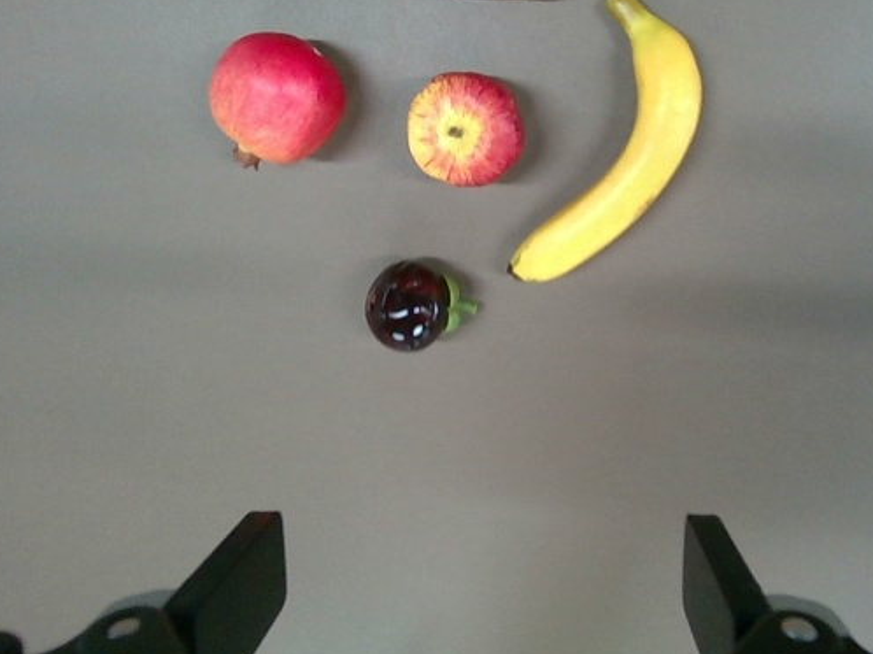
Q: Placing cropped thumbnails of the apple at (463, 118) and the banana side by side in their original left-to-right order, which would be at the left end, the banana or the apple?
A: The apple
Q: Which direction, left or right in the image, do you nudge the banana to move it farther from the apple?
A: Right
